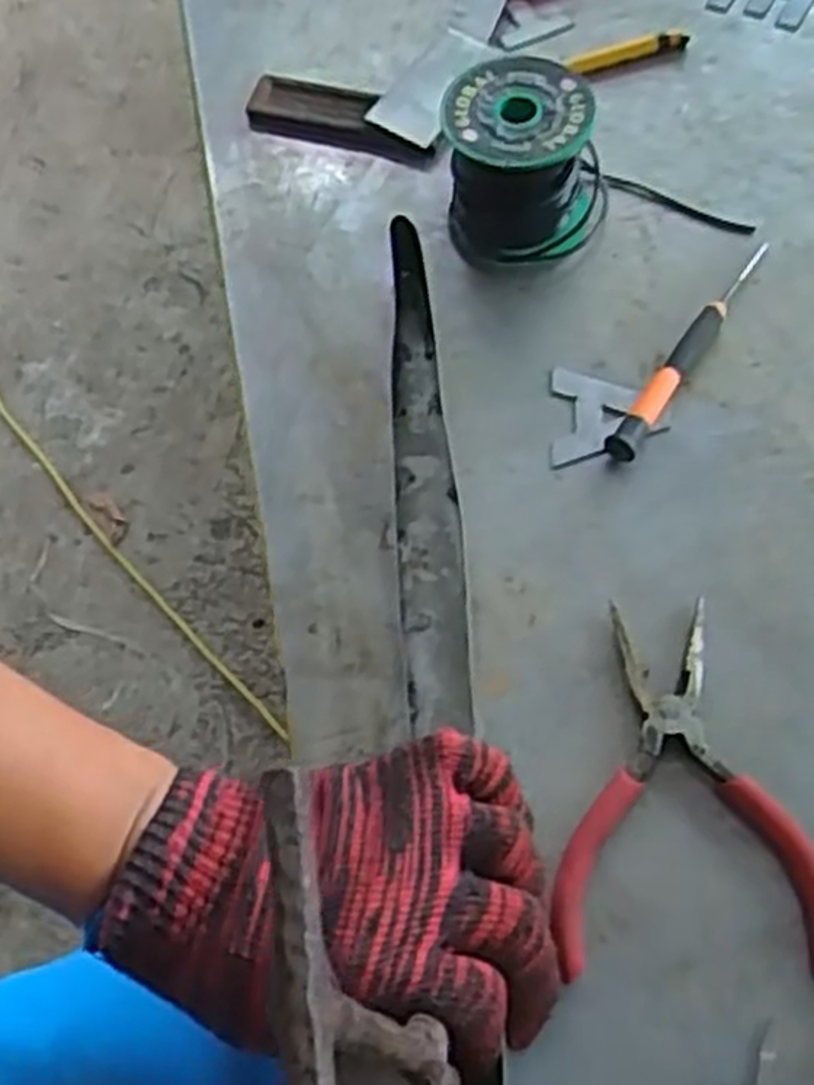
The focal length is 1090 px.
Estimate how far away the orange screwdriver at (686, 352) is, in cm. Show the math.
Edge pixels: (768, 243), (612, 459)
Real size parallel to the image plane ≈ 12.4 cm
Size in pixels = √((768 − 612)² + (459 − 243)²) = 266 px
Depth = focal length × real size / size in pixels = 1090 × 12.4 / 266 = 50.8 cm
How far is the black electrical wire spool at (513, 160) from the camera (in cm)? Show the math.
Edge pixels: (523, 55), (523, 264)
Real size parallel to the image plane ≈ 10.1 cm
Size in pixels = 264 − 55 = 209 px
Depth = focal length × real size / size in pixels = 1090 × 10.1 / 209 = 52.7 cm
